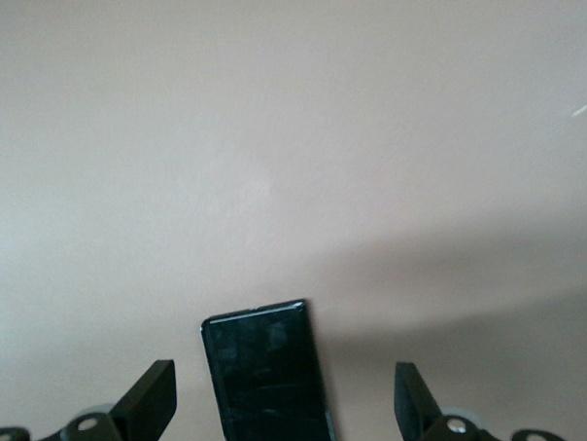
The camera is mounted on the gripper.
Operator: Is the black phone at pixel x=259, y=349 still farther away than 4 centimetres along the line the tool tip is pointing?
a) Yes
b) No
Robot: a
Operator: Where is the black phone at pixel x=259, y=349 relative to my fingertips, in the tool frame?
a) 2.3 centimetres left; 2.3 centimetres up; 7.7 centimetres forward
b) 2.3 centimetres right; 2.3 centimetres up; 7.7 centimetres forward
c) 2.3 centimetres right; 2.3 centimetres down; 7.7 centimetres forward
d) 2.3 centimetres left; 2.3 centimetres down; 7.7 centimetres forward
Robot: d
